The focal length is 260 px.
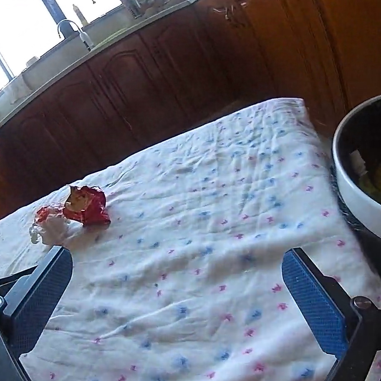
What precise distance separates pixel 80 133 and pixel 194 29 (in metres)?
0.949

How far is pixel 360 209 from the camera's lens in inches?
6.43

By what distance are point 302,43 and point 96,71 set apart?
3.732 ft

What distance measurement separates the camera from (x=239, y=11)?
0.864m

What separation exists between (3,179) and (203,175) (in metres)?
1.355

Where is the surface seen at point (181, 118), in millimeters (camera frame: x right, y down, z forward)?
(-55, -454, 1568)

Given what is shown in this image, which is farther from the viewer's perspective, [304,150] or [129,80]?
[129,80]

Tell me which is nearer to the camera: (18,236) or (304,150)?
(304,150)

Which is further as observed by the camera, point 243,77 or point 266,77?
point 243,77

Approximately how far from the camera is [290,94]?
958mm

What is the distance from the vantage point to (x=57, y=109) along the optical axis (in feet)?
4.450

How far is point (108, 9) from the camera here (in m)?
1.548

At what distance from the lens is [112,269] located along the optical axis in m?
0.271

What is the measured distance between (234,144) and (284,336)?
26.6cm

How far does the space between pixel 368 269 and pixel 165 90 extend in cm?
149.4

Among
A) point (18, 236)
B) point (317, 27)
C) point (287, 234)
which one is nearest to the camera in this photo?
point (287, 234)

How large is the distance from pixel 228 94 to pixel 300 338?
1592 millimetres

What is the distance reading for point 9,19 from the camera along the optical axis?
1.402 meters

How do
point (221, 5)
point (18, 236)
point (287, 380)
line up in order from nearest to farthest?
point (287, 380) → point (18, 236) → point (221, 5)

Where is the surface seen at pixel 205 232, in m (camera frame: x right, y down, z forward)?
(0.015, 0.041, 0.252)

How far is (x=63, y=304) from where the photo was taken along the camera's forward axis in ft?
0.845

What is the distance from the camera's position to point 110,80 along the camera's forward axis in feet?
4.434

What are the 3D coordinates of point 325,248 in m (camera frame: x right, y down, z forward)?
(0.102, 0.045, 0.173)
